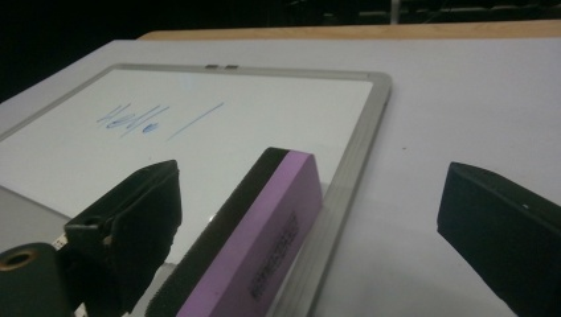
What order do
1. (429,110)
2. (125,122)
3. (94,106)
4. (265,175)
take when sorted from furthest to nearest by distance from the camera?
(94,106)
(125,122)
(429,110)
(265,175)

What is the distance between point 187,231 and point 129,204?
150mm

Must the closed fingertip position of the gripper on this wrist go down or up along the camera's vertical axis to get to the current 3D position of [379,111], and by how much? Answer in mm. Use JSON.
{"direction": "up", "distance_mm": 51}

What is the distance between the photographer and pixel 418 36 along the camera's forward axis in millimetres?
383

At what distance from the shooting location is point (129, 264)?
2.57 inches

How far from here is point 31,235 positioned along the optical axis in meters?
0.223

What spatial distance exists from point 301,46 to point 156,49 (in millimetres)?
286

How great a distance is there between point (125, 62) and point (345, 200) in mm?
492

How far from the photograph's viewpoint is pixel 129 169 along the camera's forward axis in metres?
0.270

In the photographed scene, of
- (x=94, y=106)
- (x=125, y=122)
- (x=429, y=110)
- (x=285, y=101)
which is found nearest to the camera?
(x=429, y=110)

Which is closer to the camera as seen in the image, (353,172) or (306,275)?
(306,275)

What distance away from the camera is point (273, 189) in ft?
0.497

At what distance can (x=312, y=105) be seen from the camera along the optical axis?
0.284 m

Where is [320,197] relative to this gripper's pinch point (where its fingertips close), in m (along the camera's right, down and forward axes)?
(0.019, 0.017, 0.080)

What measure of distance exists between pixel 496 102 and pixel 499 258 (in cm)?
22.9

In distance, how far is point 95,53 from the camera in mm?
590

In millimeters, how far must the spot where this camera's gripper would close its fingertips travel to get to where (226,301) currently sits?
59

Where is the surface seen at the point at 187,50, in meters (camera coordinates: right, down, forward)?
(-0.156, -0.184, 0.484)

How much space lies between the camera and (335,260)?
0.174 metres

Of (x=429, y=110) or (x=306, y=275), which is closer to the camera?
(x=306, y=275)

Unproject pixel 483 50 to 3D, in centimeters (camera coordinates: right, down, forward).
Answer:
(21.8, -11.6, 30.3)

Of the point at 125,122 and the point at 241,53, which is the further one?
the point at 241,53

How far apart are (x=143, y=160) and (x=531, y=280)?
28.4cm

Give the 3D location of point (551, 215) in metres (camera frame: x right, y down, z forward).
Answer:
(0.060, 0.013, 0.063)

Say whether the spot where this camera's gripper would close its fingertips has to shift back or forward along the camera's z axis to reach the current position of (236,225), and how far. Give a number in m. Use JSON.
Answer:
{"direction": "forward", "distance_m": 0.025}

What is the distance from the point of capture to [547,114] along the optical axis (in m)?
0.224

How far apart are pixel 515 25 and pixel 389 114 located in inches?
10.24
